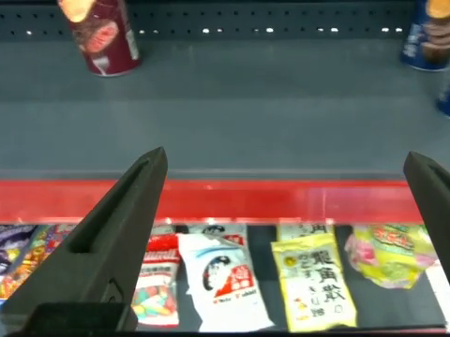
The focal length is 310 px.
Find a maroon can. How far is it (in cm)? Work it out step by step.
Pixel: (97, 17)
Opposite edges: (75, 41), (129, 25)
Size in pixels = sqrt((129 - 75)^2 + (41 - 25)^2) = 56 px
Physical size: about 5.5 cm
Distance from the camera = focal length * physical size / size in pixels = 310 * 5.5 / 56 = 30.4 cm
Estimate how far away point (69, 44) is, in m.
0.392
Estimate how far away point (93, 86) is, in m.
0.320
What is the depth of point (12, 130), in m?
0.272
